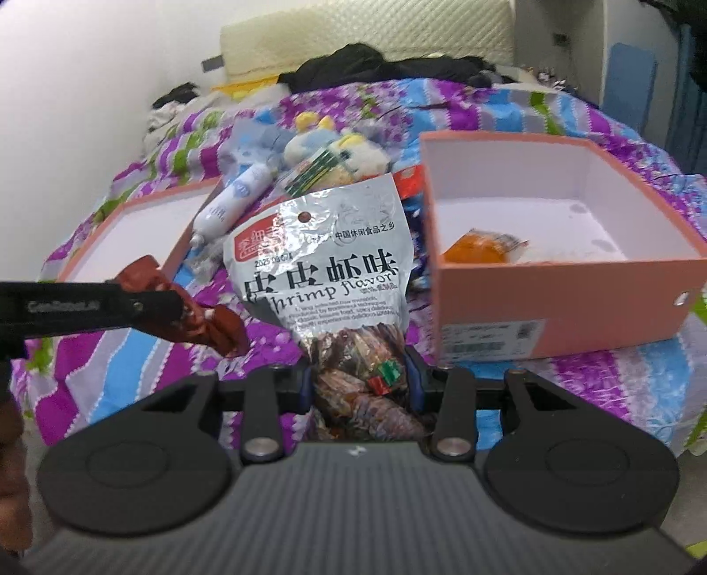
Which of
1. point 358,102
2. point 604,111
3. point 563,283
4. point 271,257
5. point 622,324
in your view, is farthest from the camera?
point 604,111

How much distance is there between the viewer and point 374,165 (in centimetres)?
49.3

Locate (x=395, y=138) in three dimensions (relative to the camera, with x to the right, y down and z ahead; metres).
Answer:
(0.083, -0.315, 0.714)

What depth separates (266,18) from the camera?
1514mm

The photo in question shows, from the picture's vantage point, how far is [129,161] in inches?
57.74

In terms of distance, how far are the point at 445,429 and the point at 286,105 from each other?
869 millimetres

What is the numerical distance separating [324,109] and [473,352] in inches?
26.71

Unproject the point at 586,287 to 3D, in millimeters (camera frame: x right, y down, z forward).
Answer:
(181, 10, 216)

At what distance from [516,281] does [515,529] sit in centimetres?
21.1

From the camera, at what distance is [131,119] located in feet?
4.70

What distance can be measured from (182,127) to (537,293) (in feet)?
3.65

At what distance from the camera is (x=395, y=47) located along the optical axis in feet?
5.35

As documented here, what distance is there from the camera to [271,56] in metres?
1.67

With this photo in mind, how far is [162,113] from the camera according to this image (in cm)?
156.7

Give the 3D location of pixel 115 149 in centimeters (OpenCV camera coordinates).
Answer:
(-134.2, -69.0, 134.3)

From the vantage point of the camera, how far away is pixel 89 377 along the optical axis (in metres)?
0.31

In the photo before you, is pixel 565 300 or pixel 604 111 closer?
pixel 565 300

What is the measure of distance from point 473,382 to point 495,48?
220.0 cm

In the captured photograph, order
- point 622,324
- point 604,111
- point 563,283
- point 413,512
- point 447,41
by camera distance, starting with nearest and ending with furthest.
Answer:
point 413,512 → point 563,283 → point 622,324 → point 604,111 → point 447,41

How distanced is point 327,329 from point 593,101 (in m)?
2.20

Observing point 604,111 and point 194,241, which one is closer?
point 194,241

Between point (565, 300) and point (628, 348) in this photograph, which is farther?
point (628, 348)

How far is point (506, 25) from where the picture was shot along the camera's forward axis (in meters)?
1.45
